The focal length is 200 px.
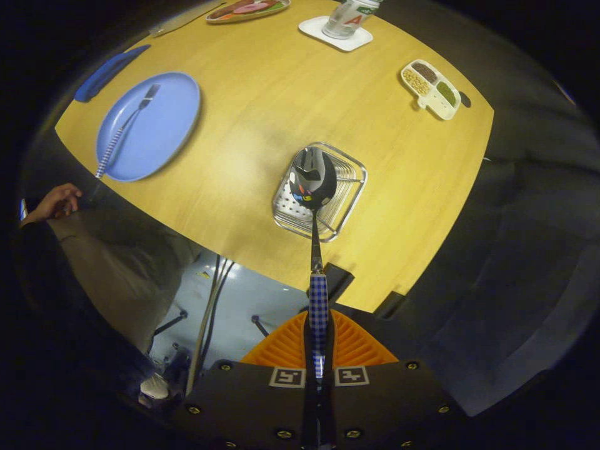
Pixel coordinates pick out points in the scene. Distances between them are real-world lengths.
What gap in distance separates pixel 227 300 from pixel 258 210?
116.6 cm

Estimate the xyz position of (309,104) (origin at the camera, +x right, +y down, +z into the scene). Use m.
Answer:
(0.009, -0.206, 0.256)

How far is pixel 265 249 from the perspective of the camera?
0.319 metres

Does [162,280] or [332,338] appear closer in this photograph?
[332,338]

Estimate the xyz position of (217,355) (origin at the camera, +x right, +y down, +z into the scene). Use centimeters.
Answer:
(-78.1, 131.5, 136.2)

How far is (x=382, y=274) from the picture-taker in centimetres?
36.4

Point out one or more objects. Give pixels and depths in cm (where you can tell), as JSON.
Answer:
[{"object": "checked-handled fork", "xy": [119, 133]}, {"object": "steel spoon", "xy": [313, 180]}, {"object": "blue plate", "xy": [165, 134], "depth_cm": 23.3}, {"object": "round wooden table", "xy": [266, 105], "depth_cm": 25.0}, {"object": "clear wire cutlery holder", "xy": [347, 199]}]

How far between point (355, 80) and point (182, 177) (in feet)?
1.057

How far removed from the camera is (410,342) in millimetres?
451

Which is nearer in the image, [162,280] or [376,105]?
[376,105]

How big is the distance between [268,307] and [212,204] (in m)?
1.191

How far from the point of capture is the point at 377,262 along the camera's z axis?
0.353 metres

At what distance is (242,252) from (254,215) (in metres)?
0.072

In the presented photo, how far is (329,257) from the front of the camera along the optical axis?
338 millimetres

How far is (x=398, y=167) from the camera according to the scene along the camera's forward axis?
0.985 ft

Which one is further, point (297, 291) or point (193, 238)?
point (297, 291)

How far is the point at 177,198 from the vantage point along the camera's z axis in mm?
274

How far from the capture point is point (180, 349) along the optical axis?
1.242 m
